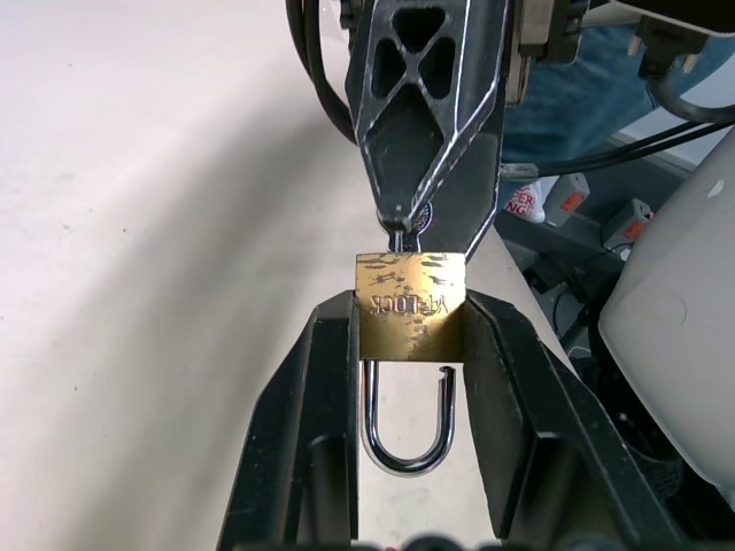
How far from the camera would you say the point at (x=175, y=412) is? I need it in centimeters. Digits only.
18.8
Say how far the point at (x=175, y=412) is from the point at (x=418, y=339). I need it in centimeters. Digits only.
13.6
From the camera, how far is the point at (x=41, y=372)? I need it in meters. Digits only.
0.177
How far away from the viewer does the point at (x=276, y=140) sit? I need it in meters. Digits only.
0.313
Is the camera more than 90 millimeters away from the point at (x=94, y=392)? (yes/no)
yes
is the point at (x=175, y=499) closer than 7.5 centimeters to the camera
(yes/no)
no
